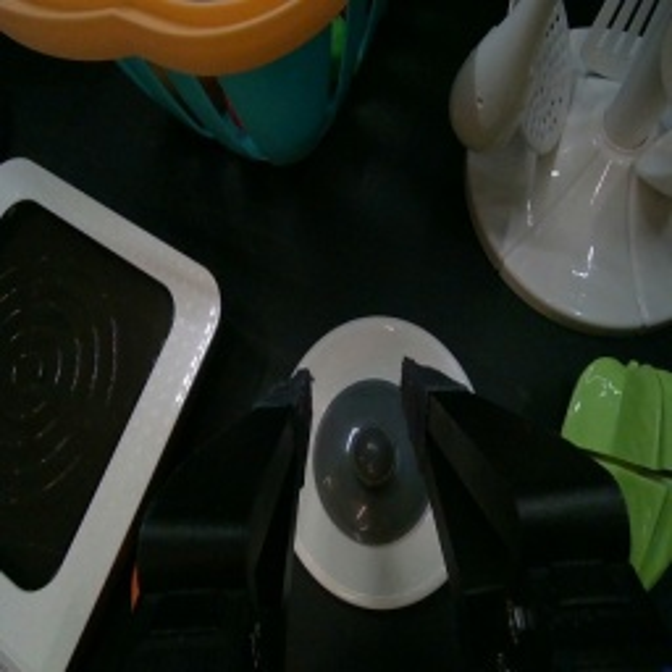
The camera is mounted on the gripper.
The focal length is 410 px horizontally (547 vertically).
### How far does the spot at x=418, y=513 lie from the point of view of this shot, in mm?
~188 mm

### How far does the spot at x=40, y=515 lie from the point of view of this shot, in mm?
~186 mm

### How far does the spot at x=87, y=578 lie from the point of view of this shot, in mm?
~177 mm

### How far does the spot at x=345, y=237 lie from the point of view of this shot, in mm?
~235 mm

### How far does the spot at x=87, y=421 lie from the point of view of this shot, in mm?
~194 mm

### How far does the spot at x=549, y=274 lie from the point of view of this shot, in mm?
~207 mm

